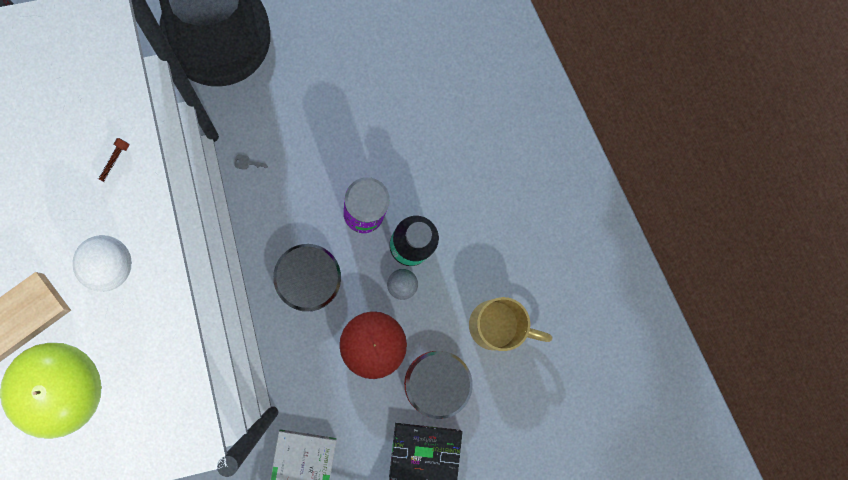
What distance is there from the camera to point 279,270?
4.125ft

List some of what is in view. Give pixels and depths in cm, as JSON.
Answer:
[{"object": "bottle", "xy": [414, 240], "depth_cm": 118.0}, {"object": "bolt", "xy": [114, 157], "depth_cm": 72.7}]

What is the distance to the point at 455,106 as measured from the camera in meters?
1.335

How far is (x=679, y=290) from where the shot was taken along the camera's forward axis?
87.67 inches

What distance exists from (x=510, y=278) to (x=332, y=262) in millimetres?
236

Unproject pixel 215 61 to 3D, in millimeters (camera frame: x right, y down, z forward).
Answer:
(-256, -219, 1232)

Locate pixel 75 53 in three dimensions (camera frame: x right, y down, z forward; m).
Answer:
(-0.256, -0.137, 0.738)

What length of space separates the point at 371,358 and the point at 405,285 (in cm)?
10.7

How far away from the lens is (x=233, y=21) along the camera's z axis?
116.0cm

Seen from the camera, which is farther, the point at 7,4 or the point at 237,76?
the point at 237,76

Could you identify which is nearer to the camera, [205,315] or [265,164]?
[205,315]

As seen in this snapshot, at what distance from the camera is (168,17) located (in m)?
1.170

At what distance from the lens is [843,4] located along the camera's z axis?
233.2 centimetres

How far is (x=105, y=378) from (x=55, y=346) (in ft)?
0.177

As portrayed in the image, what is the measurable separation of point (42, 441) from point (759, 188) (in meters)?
1.886

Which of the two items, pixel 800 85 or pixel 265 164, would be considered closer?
pixel 265 164

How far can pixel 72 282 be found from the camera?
0.721m

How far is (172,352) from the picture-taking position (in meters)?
0.723
